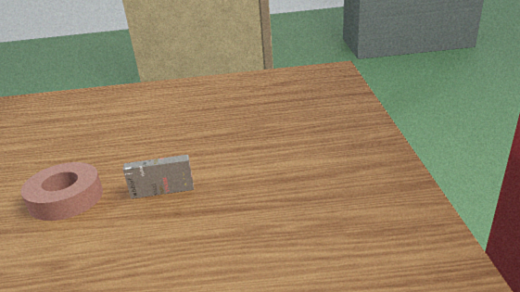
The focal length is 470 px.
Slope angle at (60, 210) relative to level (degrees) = 90
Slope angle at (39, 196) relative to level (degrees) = 0
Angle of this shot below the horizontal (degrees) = 28
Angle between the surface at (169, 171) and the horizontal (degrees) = 90
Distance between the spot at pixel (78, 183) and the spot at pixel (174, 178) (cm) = 8.5
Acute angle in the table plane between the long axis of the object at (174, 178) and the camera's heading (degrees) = 84
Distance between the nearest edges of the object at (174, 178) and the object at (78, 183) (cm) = 2.8
